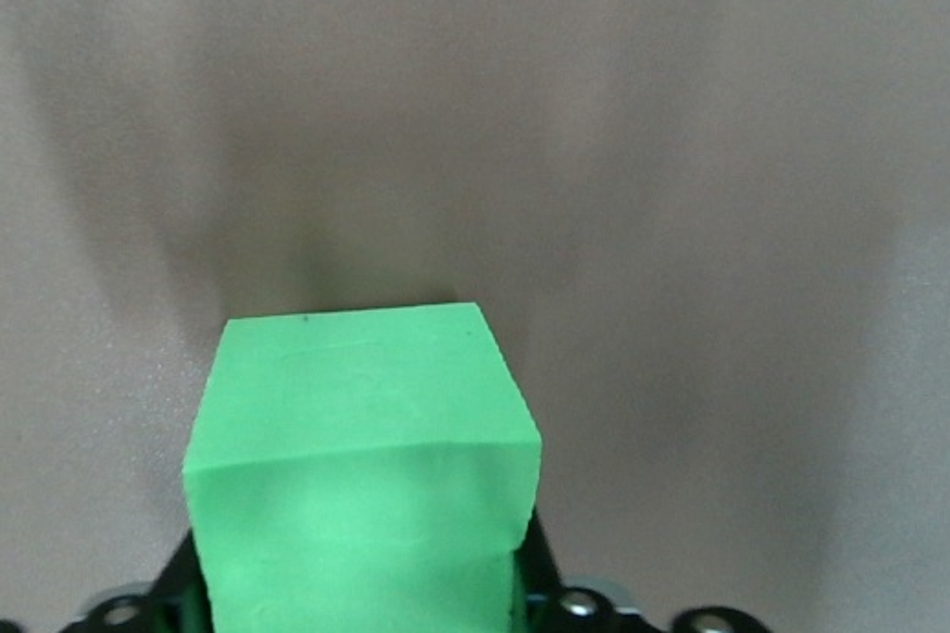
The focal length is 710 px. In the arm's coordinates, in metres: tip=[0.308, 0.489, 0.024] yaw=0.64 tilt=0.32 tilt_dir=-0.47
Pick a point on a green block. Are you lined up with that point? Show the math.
Green block: at (364, 461)
Going straight down, the gripper lands at: (368, 534)
Gap right in the image ~ -0.002 m
Gap up in the image ~ 0.044 m
Image right, in the arm's axes = (cos(yaw), sin(yaw)) = (cos(0.64), sin(0.64)) = (0.802, 0.597)
Image up, in the arm's axes = (-sin(yaw), cos(yaw)) = (-0.597, 0.802)
Move = gap right * image right + gap up * image up = -0.002 * (0.802, 0.597) + 0.044 * (-0.597, 0.802) = (-0.028, 0.034) m
Target = tip + move = (0.308, 0.489) + (-0.028, 0.034) = (0.280, 0.523) m
Length of the move = sqrt((-0.028)**2 + 0.034**2) = 0.044 m
Lined up (within 0.02 m)? 0.044 >= 0.02, so no
